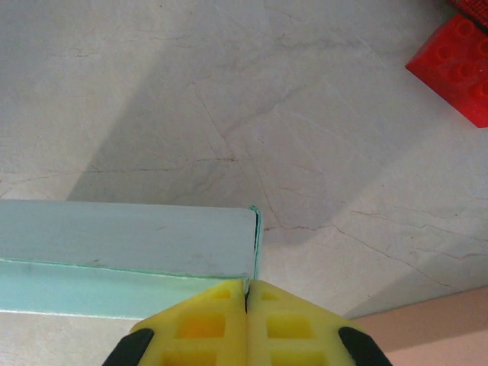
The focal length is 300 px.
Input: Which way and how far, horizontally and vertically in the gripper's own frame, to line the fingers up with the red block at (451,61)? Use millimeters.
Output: It's 119 mm right and 60 mm up.
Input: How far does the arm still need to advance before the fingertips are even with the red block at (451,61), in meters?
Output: Something like 0.117 m.
